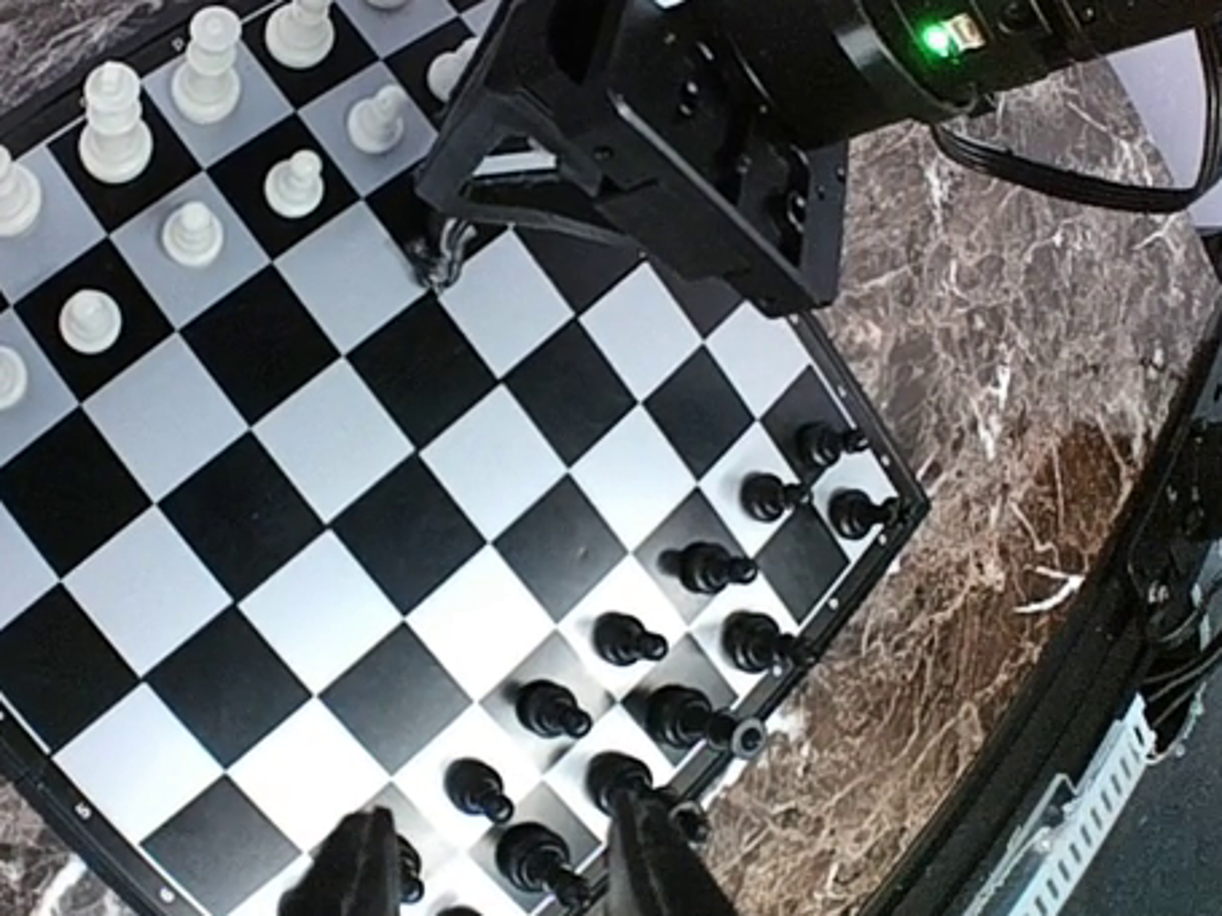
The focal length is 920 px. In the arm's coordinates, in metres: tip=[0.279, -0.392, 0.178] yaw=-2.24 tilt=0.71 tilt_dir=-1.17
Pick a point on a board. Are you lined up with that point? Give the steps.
Board: pixel (251, 576)
Going straight down, the gripper lands at: (287, 670)
Error right in the image ≈ -0.008 m
Error up in the image ≈ 0.025 m
Image right, in the arm's axes = (cos(yaw), sin(yaw)) = (cos(-2.24), sin(-2.24)) = (-0.620, -0.784)
Image up, in the arm's axes = (-sin(yaw), cos(yaw)) = (0.784, -0.620)
Move = error right · image right + error up · image up = -0.008 · (-0.620, -0.784) + 0.025 · (0.784, -0.620) = (0.025, -0.009) m
Target = tip + move = (0.279, -0.392) + (0.025, -0.009) = (0.304, -0.401) m
Length of the move = √(0.025² + (-0.009)²) = 0.027 m
Lined up (within 0.02 m)? 0.027 ≥ 0.02, so no
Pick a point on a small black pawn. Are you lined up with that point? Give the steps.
Small black pawn: pixel (680, 715)
Going straight down, the gripper lands at: (287, 670)
Error right in the image ≈ 0.116 m
Error up in the image ≈ -0.022 m
Image right, in the arm's axes = (cos(yaw), sin(yaw)) = (cos(-2.24), sin(-2.24)) = (-0.620, -0.784)
Image up, in the arm's axes = (-sin(yaw), cos(yaw)) = (0.784, -0.620)
Move = error right · image right + error up · image up = 0.116 · (-0.620, -0.784) + (-0.022) · (0.784, -0.620) = (-0.089, -0.077) m
Target = tip + move = (0.279, -0.392) + (-0.089, -0.077) = (0.190, -0.469) m
Length of the move = √((-0.089)² + (-0.077)²) = 0.118 m
Lined up (within 0.02 m)? 0.118 ≥ 0.02, so no
